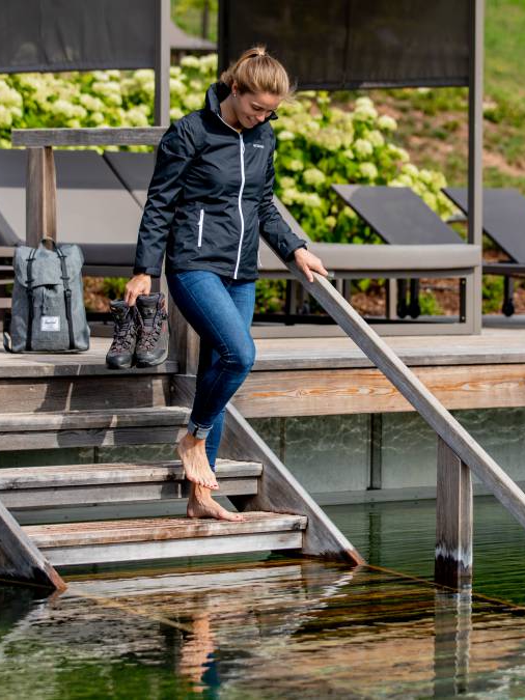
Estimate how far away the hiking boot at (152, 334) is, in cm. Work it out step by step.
Endpoints: (152, 293), (151, 367)
True size: about 29.7 cm
Size in the image = sqrt((152 - 151)^2 + (367 - 293)^2) = 74 px
Focal length: about 2960 px
Depth = focal length * true size / size in the image = 2960 * 29.7 / 74 = 1188.0 cm
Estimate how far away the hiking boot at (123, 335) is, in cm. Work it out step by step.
Endpoints: (124, 301), (119, 369)
True size: about 27.5 cm
Size in the image = sqrt((124 - 119)^2 + (369 - 301)^2) = 68 px
Depth = focal length * true size / size in the image = 2960 * 27.5 / 68 = 1197.1 cm
